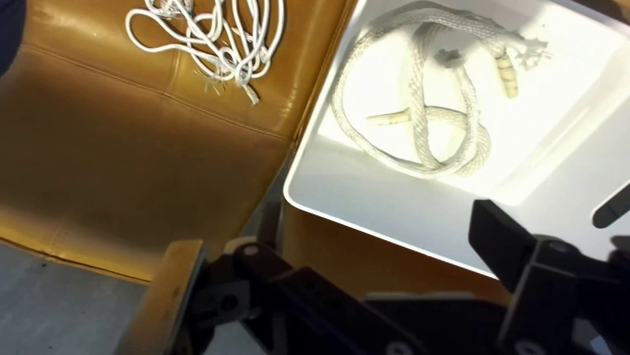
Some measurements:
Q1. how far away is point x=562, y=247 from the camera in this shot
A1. 115 millimeters

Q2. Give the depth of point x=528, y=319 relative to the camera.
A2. 79 millimeters

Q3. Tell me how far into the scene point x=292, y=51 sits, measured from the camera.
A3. 490 millimeters

